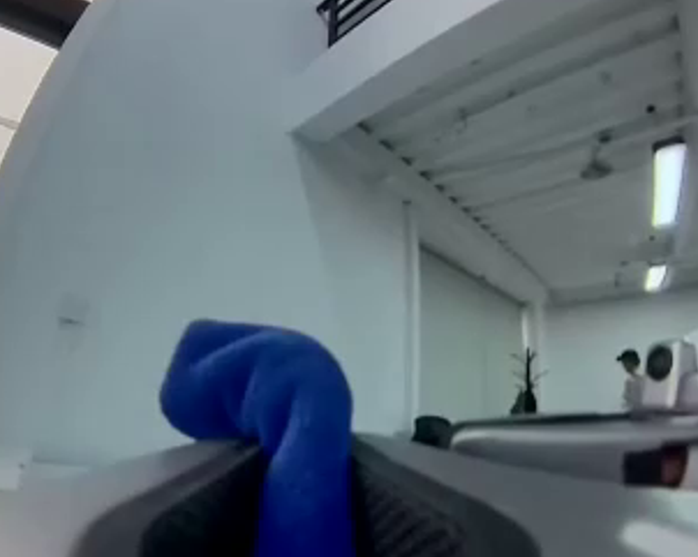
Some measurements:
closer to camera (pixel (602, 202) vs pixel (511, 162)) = pixel (511, 162)
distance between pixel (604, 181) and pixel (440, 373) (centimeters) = 202
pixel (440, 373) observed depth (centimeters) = 289
